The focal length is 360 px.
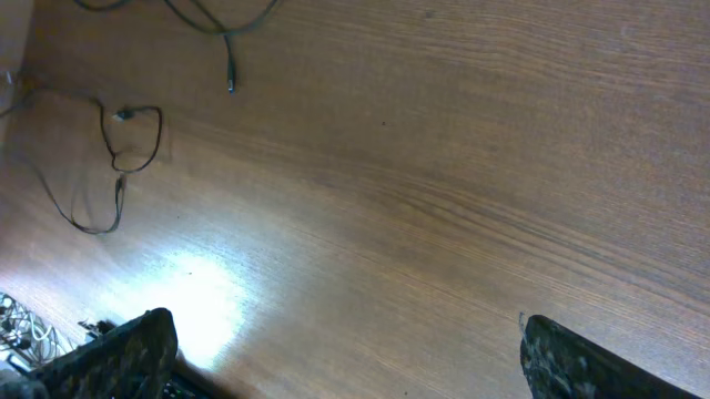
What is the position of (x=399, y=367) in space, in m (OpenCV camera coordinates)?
(0.053, 0.185, 0.393)

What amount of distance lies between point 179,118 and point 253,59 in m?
0.144

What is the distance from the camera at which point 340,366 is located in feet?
1.374

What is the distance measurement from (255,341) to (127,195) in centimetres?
30.6

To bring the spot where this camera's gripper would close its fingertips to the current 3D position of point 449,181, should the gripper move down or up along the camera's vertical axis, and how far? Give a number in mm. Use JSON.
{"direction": "up", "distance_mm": 54}

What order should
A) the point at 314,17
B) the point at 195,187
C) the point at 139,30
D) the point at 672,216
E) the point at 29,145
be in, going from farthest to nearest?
the point at 29,145 → the point at 139,30 → the point at 195,187 → the point at 314,17 → the point at 672,216

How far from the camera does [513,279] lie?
35.5 cm

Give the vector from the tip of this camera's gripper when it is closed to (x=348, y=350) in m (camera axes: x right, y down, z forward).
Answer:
(-0.003, 0.141, 0.321)

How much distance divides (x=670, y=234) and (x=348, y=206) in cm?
30.3

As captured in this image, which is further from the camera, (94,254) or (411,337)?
(94,254)

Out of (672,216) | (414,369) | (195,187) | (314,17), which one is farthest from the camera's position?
(195,187)

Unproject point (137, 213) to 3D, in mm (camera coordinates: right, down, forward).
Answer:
(-325, 22, 542)

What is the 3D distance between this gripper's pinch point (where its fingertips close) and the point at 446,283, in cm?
30.5

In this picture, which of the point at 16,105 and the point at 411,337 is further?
the point at 16,105

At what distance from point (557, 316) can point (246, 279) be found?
1.168ft

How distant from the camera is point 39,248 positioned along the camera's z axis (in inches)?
24.62

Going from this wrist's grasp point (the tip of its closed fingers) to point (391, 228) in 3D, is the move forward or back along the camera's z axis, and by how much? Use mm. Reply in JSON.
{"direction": "forward", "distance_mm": 306}

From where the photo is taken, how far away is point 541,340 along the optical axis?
3.35 inches

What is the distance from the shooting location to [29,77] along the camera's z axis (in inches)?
25.53

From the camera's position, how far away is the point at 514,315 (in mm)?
354

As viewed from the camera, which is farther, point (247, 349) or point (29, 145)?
point (29, 145)

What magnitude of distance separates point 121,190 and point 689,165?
696 mm

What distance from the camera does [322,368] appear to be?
42.6 centimetres

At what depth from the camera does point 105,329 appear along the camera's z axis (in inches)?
21.86

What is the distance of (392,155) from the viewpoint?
1.321ft

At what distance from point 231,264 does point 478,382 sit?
32.6 centimetres

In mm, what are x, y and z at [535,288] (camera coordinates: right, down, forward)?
(178, 87, 348)
